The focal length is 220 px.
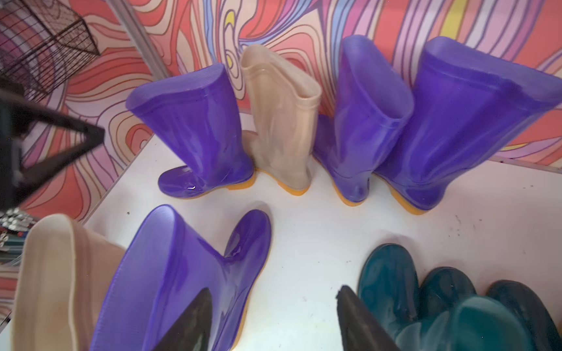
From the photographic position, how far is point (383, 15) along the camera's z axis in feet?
1.32

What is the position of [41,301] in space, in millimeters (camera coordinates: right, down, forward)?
(-227, 111, 202)

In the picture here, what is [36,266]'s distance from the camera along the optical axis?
213 mm

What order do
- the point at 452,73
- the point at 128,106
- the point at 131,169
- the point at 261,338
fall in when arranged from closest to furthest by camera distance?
the point at 452,73, the point at 128,106, the point at 261,338, the point at 131,169

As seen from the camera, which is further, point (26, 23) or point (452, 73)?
point (26, 23)

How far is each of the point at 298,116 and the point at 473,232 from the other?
1.324 ft

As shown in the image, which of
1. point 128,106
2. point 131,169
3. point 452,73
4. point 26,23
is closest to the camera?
point 452,73

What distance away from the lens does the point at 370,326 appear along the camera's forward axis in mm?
70

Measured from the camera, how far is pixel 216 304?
10.41 inches

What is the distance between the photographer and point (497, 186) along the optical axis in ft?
1.52

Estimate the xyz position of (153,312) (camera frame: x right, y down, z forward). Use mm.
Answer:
(-99, 99, 167)

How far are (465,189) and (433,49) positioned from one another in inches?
12.47

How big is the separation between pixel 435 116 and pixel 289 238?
0.32m

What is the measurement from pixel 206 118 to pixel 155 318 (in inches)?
10.56

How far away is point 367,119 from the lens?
0.892 ft

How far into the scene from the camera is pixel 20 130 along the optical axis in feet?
0.43

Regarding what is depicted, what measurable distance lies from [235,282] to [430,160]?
35.8 cm

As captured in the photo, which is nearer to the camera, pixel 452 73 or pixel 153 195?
pixel 452 73

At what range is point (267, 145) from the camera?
0.44 meters

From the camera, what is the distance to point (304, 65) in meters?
0.53

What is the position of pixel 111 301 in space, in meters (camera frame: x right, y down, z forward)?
(-0.138, 0.095, 0.175)

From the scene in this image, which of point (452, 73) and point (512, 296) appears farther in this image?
point (512, 296)

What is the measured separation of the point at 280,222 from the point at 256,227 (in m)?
0.07
